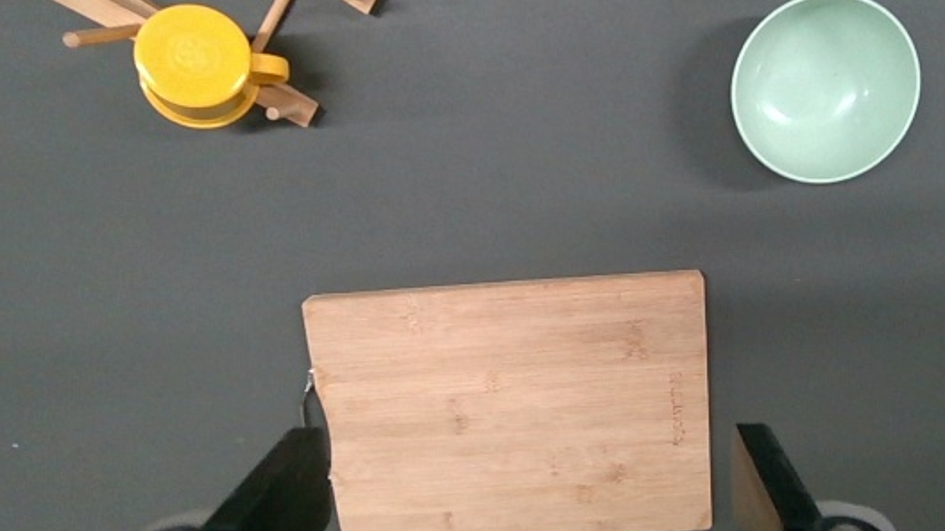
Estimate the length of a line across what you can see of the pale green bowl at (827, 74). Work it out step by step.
Physical size ≈ 13.2 cm
Edge pixels: (732, 88), (919, 88)
Size in pixels = 919 − 732 = 187 px
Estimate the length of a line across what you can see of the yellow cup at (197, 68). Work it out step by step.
Physical size ≈ 8.3 cm
Edge pixels: (141, 26), (249, 106)
Size in pixels = √((249 − 141)² + (106 − 26)²) = 134 px
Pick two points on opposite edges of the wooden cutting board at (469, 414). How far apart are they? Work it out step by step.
Physical size ≈ 32.5 cm
Edge pixels: (327, 424), (708, 399)
Size in pixels = √((708 − 327)² + (424 − 399)²) = 382 px
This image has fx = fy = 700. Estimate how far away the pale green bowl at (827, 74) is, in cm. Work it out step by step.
Depth = focal length × physical size / size in pixels = 700 × 13.2 / 187 = 49.4 cm
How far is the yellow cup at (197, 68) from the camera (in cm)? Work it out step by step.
Depth = focal length × physical size / size in pixels = 700 × 8.3 / 134 = 43.4 cm
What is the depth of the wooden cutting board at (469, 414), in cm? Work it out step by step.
Depth = focal length × physical size / size in pixels = 700 × 32.5 / 382 = 59.6 cm
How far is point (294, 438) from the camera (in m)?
0.142
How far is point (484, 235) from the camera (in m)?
0.569
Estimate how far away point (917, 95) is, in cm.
49.2
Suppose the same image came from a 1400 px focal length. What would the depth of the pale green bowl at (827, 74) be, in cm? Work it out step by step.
Depth = focal length × physical size / size in pixels = 1400 × 13.2 / 187 = 98.8 cm
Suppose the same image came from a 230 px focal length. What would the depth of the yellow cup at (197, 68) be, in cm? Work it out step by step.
Depth = focal length × physical size / size in pixels = 230 × 8.3 / 134 = 14.2 cm
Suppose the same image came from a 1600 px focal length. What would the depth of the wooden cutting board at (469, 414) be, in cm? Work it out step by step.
Depth = focal length × physical size / size in pixels = 1600 × 32.5 / 382 = 136.1 cm
